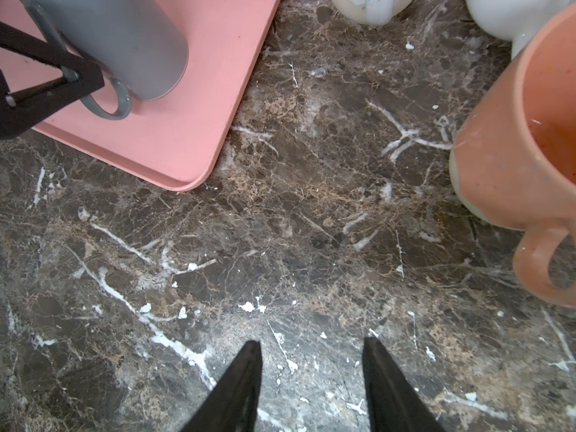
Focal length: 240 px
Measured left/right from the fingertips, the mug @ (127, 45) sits 14.7cm to the left.
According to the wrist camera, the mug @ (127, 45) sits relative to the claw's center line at 11.3cm up.
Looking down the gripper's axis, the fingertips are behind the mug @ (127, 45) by 17.3cm.
